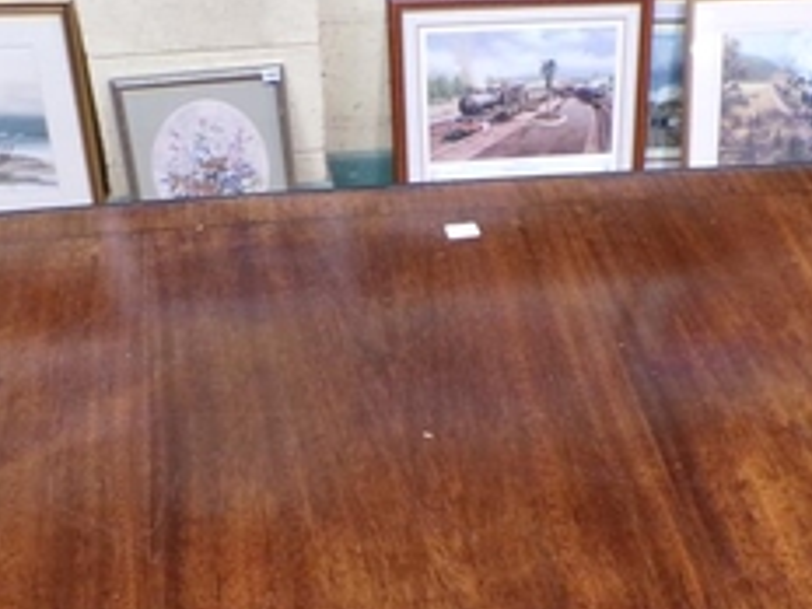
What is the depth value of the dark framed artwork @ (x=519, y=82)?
about 4081 mm
